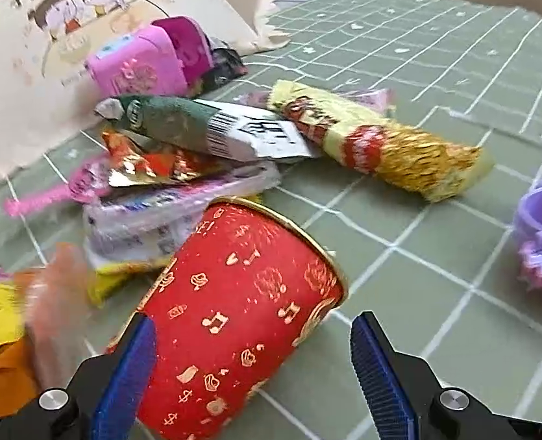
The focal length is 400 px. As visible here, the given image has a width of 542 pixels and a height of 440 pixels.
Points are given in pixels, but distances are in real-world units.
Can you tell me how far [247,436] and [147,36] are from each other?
351 mm

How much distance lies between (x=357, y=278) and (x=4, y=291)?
0.575ft

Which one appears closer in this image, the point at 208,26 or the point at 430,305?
the point at 430,305

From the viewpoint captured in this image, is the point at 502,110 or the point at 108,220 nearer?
the point at 108,220

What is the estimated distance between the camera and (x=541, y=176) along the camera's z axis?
21.6 centimetres

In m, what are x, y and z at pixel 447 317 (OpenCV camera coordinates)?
(0.080, 0.044, 0.166)

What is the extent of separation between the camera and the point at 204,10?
0.444 meters

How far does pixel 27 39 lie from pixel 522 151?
51.2cm

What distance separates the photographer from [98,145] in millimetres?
365

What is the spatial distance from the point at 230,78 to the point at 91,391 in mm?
373

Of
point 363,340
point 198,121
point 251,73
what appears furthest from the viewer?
point 251,73

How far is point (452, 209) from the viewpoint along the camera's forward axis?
213mm

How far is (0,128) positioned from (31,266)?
23.3cm

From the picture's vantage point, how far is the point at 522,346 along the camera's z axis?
14.4 cm

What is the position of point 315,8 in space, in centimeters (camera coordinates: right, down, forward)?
(7.7, -34.9, 59.8)

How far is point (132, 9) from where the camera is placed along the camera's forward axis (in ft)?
1.368

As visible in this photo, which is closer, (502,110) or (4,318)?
(4,318)

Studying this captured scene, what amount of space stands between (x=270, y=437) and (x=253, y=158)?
0.474 ft

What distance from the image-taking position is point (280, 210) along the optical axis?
24.0 cm

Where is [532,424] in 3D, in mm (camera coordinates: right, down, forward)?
(61, 47, 70)

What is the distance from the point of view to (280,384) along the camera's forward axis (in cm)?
15.9

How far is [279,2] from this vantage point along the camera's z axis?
676 mm

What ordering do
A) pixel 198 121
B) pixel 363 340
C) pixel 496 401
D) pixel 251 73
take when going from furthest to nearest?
1. pixel 251 73
2. pixel 198 121
3. pixel 496 401
4. pixel 363 340
